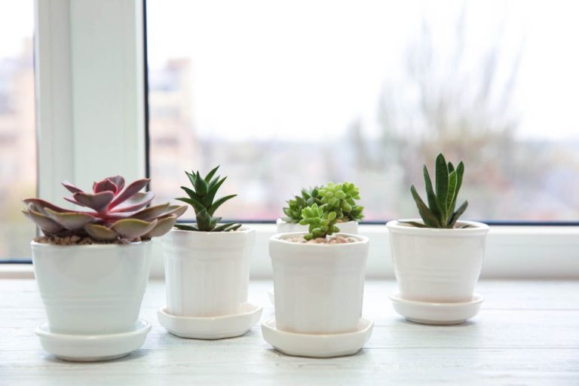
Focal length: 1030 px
> Is the white ceramic pot at x=91, y=285 farther from the camera than the green succulent at x=441, y=196, or is it the other way around?
green succulent
> Work out how far the succulent plant at x=105, y=213 is from the camera's viewpoint. (Unit: centimeters) Digits only.
77.7
> Please compute the straight-line distance between the green succulent at x=441, y=196 and the point at x=574, y=247. (Unit: centimeters) Digits only.
34.9
> What's the range from the camera to the white saucer at x=93, y=344? (Unit: centimeters) Digits only.
77.1
> Compared with the point at x=557, y=243, is the pot rim at x=90, y=246 farther from the camera? Answer yes or no.
No.
> Of the point at x=196, y=294 and the point at x=574, y=247, which lies nearer to the camera?
point at x=196, y=294
